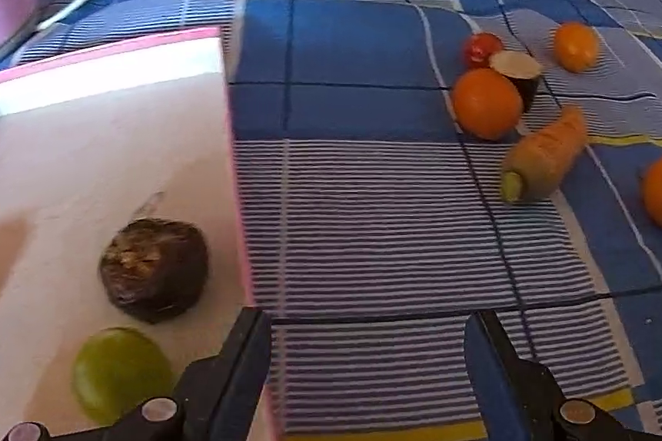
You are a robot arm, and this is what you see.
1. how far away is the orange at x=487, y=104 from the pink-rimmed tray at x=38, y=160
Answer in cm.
Approx. 24.0 cm
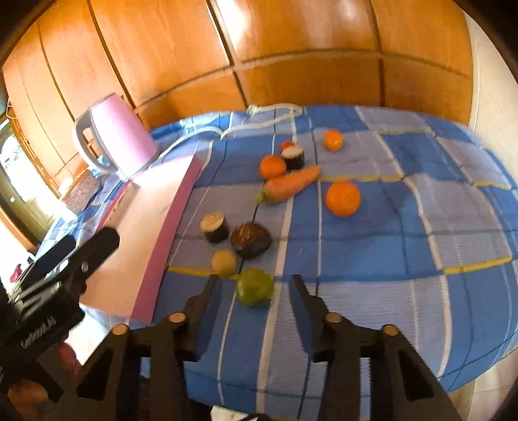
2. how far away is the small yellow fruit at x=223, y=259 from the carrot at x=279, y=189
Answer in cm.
Approx. 10.6 cm
